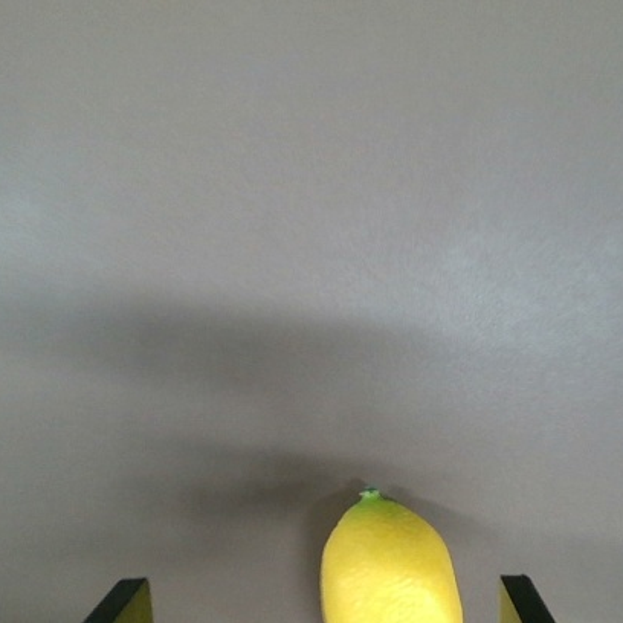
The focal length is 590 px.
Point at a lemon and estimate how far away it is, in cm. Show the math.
Position in the image: (390, 599)
Edge pixels: (322, 612), (455, 585)
Apparent span = sqrt((455 - 322)^2 + (612 - 585)^2) = 136 px
Physical span ≈ 5.7 cm
Distance from the camera = focal length * physical span / apparent span = 590 * 5.7 / 136 = 24.7 cm
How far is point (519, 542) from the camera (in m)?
0.293
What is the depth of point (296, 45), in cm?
27.7
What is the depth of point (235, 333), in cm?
29.0
